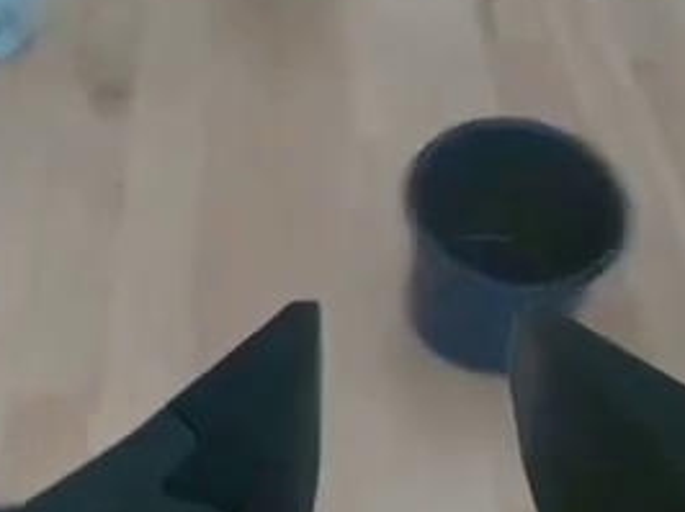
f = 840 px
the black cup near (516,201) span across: 118 mm
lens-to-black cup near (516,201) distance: 432 mm
